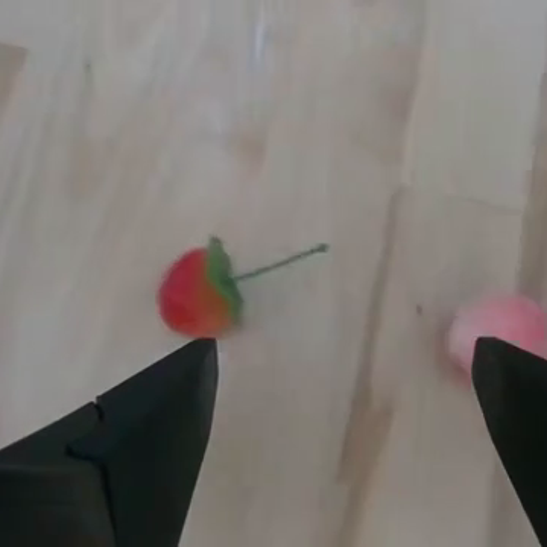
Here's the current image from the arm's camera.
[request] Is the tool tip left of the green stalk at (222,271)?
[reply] no
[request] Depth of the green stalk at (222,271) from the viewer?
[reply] Relative to the camera, the green stalk at (222,271) sits at a depth of 14.6 cm.
